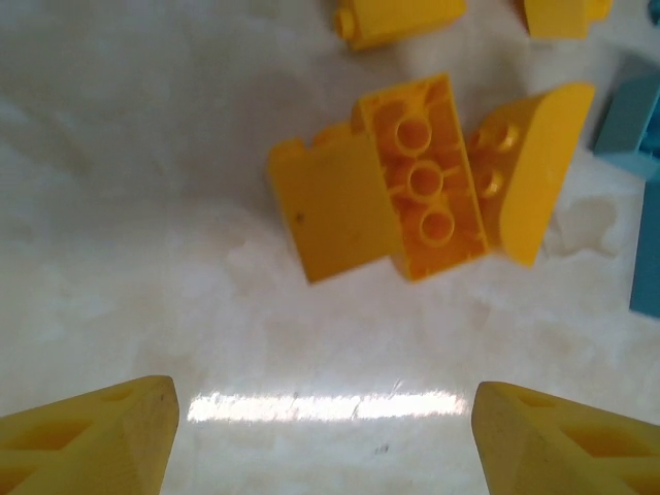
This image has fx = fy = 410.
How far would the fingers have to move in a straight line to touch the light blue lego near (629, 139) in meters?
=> 0.149 meters
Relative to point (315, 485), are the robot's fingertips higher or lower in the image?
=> higher
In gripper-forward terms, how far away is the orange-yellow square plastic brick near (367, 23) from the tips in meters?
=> 0.080 meters
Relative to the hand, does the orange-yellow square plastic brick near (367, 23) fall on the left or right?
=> right
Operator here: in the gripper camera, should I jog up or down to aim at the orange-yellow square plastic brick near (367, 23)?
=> up
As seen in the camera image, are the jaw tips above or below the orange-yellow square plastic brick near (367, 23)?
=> below
